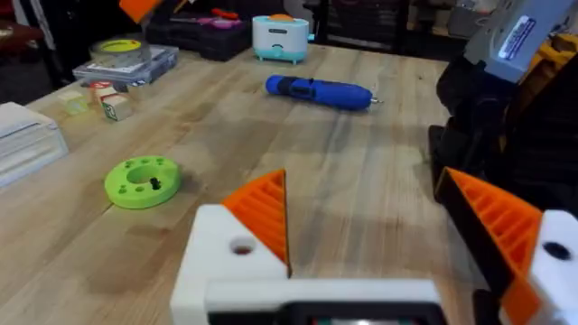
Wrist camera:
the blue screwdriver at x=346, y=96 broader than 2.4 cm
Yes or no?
Yes.
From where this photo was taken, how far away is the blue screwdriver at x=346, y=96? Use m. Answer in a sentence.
The camera sees the blue screwdriver at x=346, y=96 at a depth of 0.594 m.
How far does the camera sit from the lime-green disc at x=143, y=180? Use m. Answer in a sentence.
The camera sees the lime-green disc at x=143, y=180 at a depth of 0.433 m.
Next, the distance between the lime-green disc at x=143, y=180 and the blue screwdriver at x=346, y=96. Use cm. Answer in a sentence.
A straight line from the lime-green disc at x=143, y=180 to the blue screwdriver at x=346, y=96 would be 36.7 cm long.
